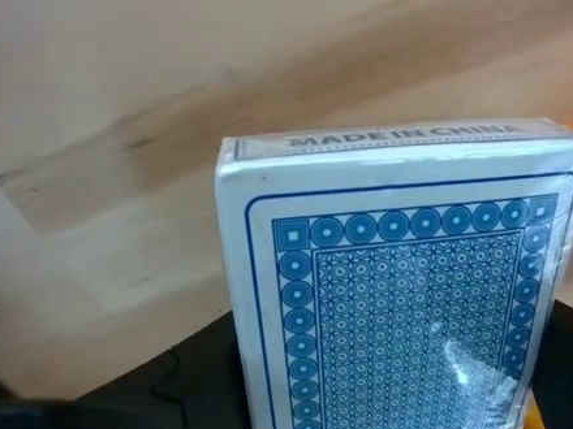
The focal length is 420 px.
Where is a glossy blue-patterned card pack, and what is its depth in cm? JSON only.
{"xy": [400, 226], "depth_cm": 6.9}
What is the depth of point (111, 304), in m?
0.119
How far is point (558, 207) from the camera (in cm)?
7.2
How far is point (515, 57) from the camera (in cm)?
9.2
